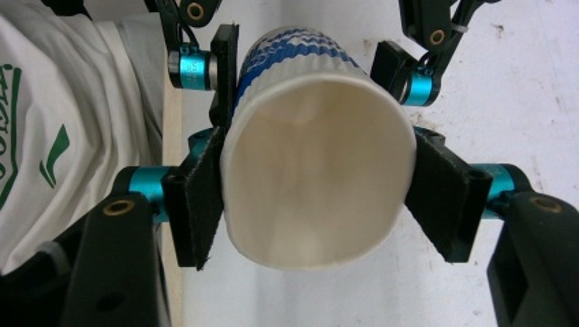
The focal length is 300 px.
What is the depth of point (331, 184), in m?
0.125
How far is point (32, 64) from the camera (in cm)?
22.4
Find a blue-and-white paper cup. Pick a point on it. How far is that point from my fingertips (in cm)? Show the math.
Where the fingertips would meet: pixel (312, 185), depth ~ 11.2 cm
Blue-and-white paper cup: pixel (318, 154), depth ~ 13.6 cm
Forward = object depth - fingertip depth = 13.6 - 11.2 = 2.4 cm
Right of the fingertips ~ 0.5 cm
Down from the fingertips ~ -1.2 cm
Distance = sqrt(forward**2 + right**2 + down**2) = sqrt(2.4**2 + 0.5**2 + (-1.2)**2) = 2.7 cm
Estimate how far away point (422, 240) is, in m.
0.203
